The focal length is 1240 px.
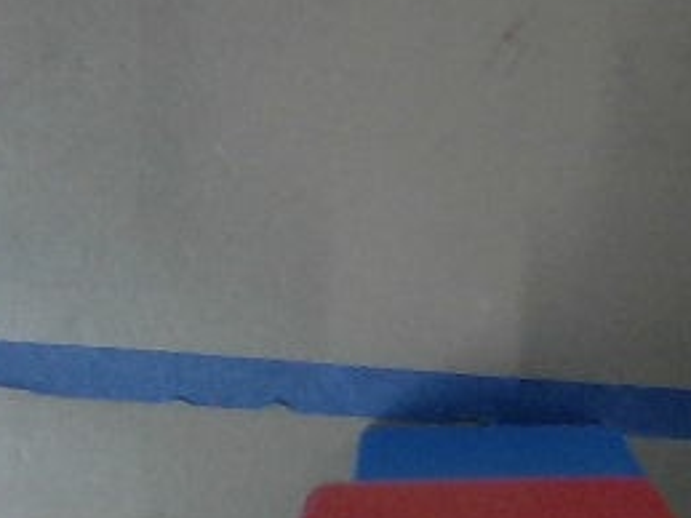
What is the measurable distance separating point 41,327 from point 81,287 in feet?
0.035

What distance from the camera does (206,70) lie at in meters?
0.220

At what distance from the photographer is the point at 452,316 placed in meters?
0.225

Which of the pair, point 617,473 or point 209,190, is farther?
point 209,190

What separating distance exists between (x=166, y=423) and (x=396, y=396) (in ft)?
0.141

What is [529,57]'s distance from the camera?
0.217m

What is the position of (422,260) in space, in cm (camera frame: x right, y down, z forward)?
(1.4, 0.0, 22.3)

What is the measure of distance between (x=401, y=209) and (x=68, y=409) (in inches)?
2.84

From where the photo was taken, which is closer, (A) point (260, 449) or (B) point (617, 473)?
(B) point (617, 473)

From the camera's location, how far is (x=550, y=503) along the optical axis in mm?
166

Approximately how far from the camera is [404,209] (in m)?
0.222

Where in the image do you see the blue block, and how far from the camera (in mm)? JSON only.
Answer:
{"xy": [494, 455], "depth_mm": 212}

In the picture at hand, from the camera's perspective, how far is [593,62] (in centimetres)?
21.6

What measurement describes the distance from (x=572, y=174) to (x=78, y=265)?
0.296 feet

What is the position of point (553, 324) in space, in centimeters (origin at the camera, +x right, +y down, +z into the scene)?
(3.8, 1.2, 22.4)

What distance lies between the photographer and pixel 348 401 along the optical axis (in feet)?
0.749

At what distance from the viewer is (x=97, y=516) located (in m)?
0.234
